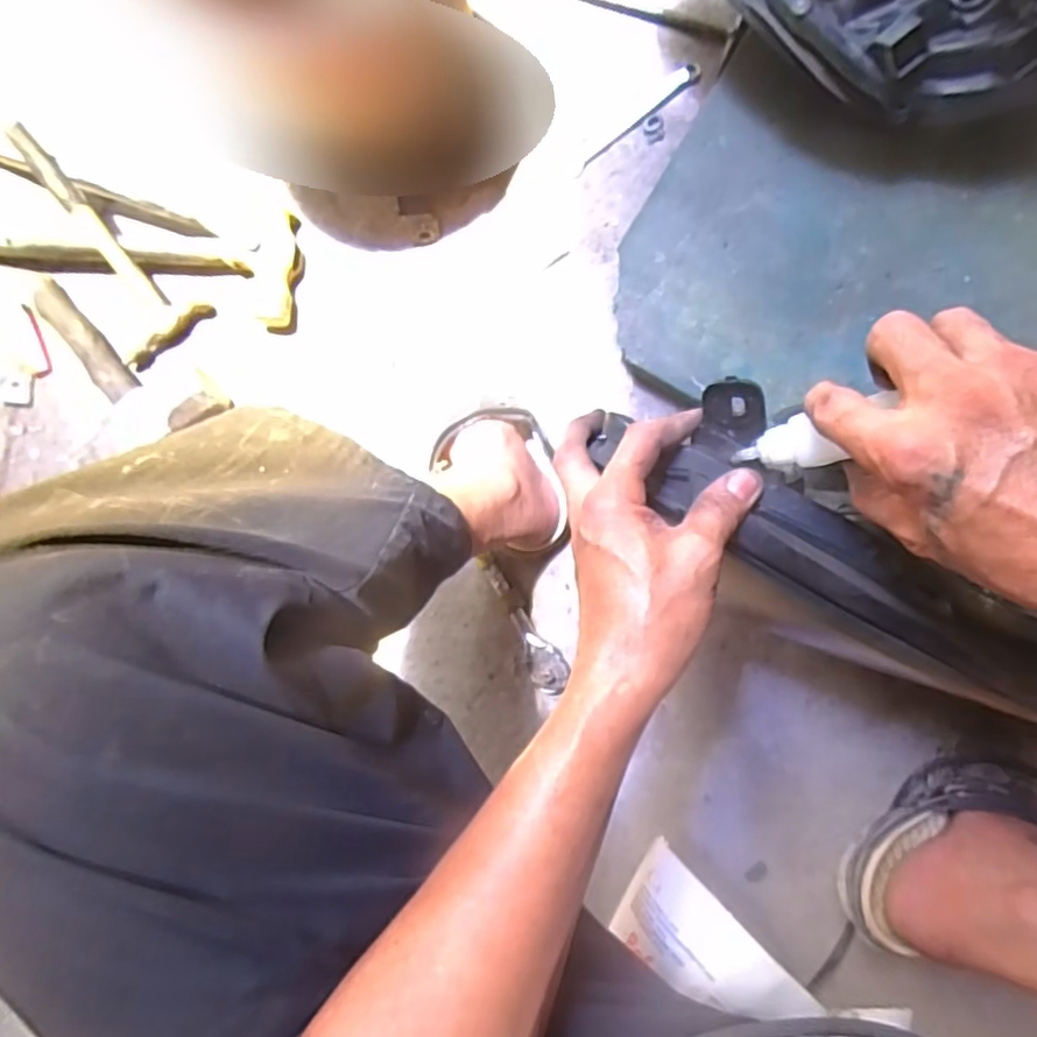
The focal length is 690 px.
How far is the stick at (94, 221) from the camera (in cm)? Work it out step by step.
Edges: (9, 123), (161, 312)
Real size across the view ≈ 24.9 cm
Size in pixels = √((161 - 9)² + (312 - 123)²) = 243 px
Depth = focal length × real size / size in pixels = 690 × 24.9 / 243 = 70.7 cm
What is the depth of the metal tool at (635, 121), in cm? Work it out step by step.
Edges: (575, 164), (699, 67)
Real size across the view ≈ 15.1 cm
Size in pixels = √((699 - 575)² + (164 - 67)²) = 157 px
Depth = focal length × real size / size in pixels = 690 × 15.1 / 157 = 66.4 cm
